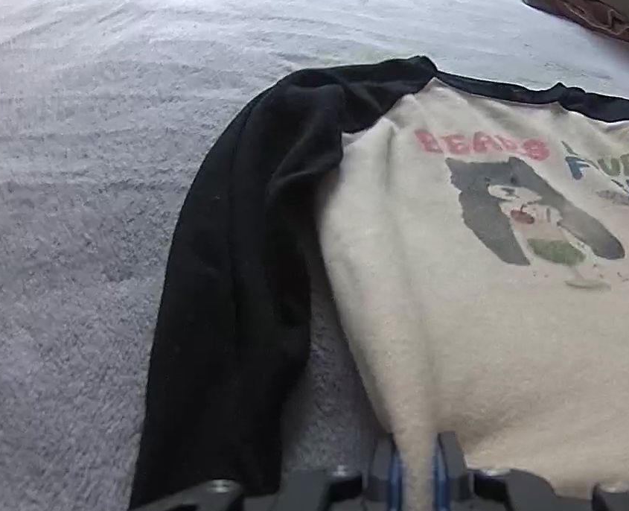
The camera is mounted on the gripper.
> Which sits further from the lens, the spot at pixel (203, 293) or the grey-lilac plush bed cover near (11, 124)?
grey-lilac plush bed cover near (11, 124)
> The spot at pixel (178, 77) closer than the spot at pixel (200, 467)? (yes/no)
No.
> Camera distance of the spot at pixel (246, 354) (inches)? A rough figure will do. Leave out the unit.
8
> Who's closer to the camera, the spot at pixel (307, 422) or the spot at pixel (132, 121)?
spot at pixel (307, 422)
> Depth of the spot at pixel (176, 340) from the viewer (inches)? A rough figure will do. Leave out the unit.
8
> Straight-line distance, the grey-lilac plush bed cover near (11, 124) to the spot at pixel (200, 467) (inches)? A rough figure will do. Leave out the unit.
12
